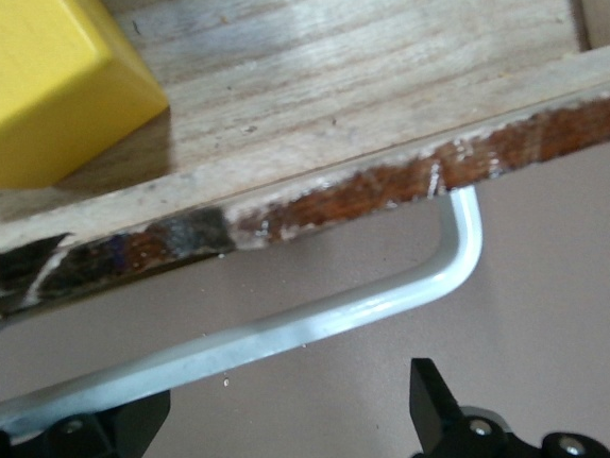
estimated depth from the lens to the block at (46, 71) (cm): 8.4
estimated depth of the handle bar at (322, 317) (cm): 12.4
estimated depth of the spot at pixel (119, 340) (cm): 25.7
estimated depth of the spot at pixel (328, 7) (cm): 17.0
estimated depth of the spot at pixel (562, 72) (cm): 10.3
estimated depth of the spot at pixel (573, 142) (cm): 9.3
